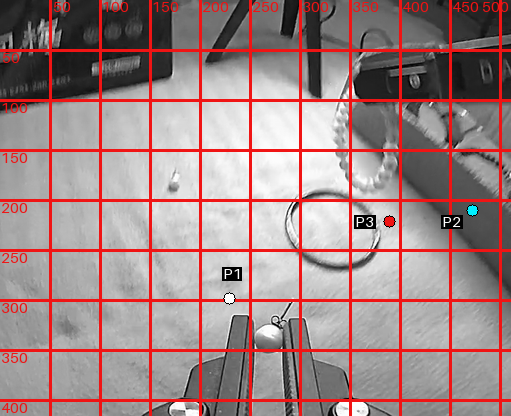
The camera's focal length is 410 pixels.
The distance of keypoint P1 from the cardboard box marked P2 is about 19.3cm.
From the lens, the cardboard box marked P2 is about 28.6cm away.
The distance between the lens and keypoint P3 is 30.8cm.
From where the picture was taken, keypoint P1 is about 24.9cm away.
